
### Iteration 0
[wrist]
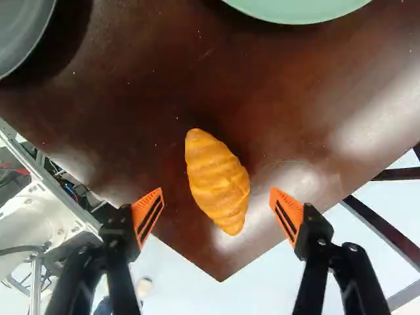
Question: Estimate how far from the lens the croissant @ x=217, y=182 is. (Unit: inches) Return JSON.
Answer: {"answer_in": 6.3}

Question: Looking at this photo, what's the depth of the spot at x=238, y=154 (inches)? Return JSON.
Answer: {"answer_in": 7.7}

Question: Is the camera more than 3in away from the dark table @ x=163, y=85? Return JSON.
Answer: {"answer": true}


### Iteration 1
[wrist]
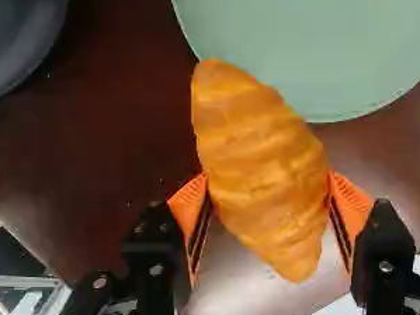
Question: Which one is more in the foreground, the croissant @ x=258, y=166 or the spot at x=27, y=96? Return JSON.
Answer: {"answer": "croissant @ x=258, y=166"}

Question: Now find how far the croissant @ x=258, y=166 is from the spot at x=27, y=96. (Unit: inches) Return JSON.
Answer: {"answer_in": 10.0}

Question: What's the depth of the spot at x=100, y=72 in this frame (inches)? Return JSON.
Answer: {"answer_in": 12.3}


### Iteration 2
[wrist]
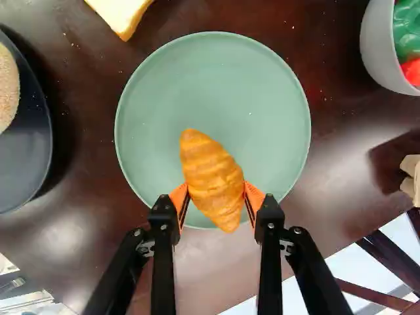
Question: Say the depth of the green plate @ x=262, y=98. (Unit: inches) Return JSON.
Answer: {"answer_in": 8.0}

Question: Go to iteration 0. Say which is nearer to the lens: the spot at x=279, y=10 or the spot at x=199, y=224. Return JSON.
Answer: {"answer": "spot at x=279, y=10"}


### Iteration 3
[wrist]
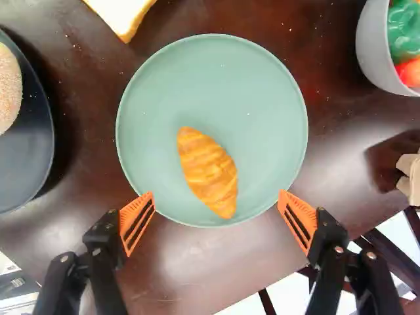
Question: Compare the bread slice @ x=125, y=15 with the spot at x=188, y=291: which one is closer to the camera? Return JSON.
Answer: {"answer": "bread slice @ x=125, y=15"}

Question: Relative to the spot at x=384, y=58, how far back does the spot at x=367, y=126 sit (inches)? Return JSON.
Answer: {"answer_in": 3.4}

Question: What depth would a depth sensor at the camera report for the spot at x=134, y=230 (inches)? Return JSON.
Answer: {"answer_in": 5.4}

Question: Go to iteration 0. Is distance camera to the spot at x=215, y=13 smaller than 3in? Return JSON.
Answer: {"answer": false}

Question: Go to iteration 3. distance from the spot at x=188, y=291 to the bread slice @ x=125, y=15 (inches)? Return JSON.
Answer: {"answer_in": 16.8}

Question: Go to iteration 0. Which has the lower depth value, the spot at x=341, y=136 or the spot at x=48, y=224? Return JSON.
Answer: {"answer": "spot at x=341, y=136"}

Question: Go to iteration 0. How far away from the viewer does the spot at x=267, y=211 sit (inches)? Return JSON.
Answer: {"answer_in": 8.8}

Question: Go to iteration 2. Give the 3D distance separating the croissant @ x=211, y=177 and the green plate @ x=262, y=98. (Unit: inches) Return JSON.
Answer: {"answer_in": 5.0}

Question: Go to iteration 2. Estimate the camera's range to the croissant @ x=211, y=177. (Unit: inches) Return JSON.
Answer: {"answer_in": 6.3}

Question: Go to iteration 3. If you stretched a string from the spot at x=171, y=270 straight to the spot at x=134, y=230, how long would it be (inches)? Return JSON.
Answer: {"answer_in": 7.7}

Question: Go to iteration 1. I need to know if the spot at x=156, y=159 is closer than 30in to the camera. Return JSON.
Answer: {"answer": true}

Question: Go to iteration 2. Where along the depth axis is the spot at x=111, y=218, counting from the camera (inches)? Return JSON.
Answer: {"answer_in": 9.3}

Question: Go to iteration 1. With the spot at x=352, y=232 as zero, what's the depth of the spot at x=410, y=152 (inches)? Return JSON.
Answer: {"answer_in": 7.0}

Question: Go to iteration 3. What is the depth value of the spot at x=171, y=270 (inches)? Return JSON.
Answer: {"answer_in": 11.0}

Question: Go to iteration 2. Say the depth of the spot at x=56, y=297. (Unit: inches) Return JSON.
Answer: {"answer_in": 10.3}

